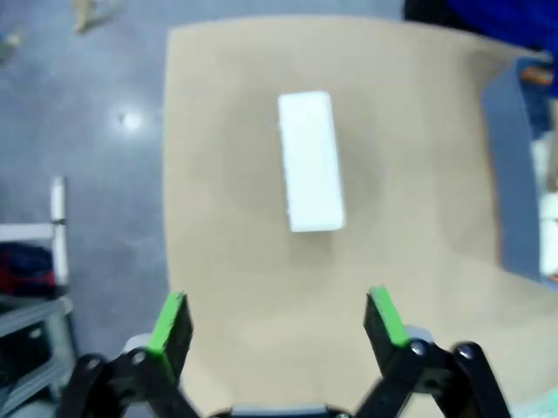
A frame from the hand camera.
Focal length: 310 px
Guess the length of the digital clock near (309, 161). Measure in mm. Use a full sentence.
From one end to the other, the digital clock near (309, 161) is roughly 134 mm.
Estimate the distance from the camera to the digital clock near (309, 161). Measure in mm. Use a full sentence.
The distance from the camera to the digital clock near (309, 161) is 285 mm.
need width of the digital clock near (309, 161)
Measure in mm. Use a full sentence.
From the image, the width of the digital clock near (309, 161) is estimated at 52 mm.
